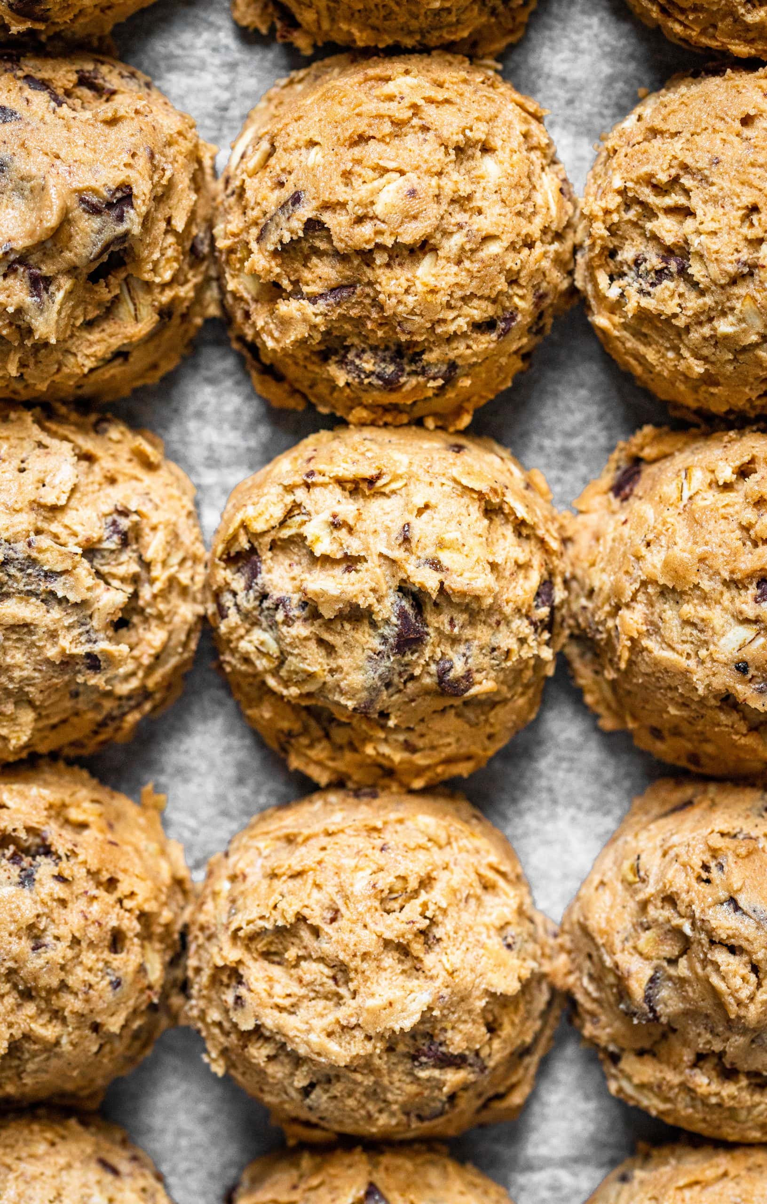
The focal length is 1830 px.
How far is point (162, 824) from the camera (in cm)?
25.6
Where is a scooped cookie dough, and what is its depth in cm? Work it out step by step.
Position in the image: (392, 237)
Endpoints: (349, 418), (439, 53)
Size in the image = √((439 - 349)² + (418 - 53)²) = 376 px
Physical size ≈ 4.7 cm
Depth = focal length · physical size / size in the image = 1830 · 4.7 / 376 = 22.9 cm
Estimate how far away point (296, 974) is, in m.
0.231
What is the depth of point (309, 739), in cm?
24.3
